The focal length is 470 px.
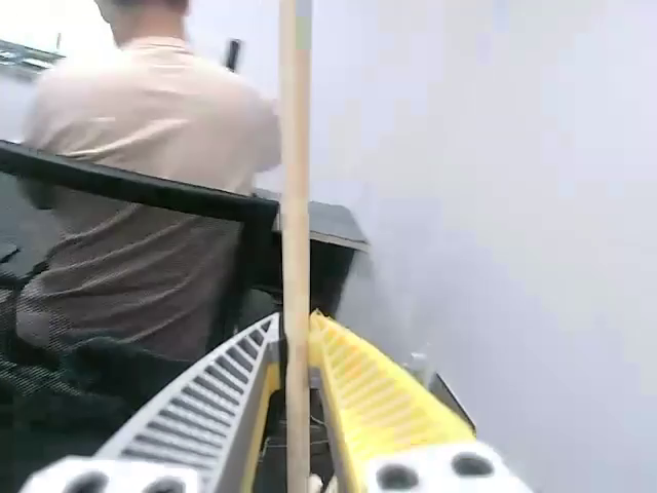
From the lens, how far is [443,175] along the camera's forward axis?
134.5 cm

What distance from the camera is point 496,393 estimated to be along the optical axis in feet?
3.426

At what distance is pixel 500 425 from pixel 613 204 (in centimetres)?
52.4

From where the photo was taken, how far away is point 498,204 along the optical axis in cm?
111.1

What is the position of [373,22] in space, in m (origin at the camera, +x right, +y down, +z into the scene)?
(0.194, -0.760, 1.634)

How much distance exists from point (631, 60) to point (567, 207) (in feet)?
0.908

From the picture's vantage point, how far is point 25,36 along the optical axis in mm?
2305

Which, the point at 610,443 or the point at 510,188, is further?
the point at 510,188

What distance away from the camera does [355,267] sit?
170.1 centimetres

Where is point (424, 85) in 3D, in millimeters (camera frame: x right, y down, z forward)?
(329, -475, 1440)

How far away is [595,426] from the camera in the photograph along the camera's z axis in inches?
30.69

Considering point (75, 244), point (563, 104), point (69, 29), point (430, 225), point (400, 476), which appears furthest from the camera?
point (69, 29)

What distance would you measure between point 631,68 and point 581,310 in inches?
17.00

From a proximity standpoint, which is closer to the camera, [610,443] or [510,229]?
[610,443]

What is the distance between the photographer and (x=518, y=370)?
0.983 meters

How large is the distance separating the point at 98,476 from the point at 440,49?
1504mm

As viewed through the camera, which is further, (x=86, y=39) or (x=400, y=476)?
(x=86, y=39)

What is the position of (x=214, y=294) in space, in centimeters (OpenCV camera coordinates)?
(-15.7, 8.2, 70.8)

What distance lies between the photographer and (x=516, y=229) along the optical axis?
1.039 meters

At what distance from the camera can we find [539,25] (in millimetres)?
1058

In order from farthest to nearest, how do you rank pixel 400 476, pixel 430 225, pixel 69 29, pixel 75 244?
pixel 69 29 > pixel 430 225 > pixel 75 244 > pixel 400 476

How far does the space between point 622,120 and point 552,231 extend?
23.5 centimetres

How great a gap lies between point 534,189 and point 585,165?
135 millimetres
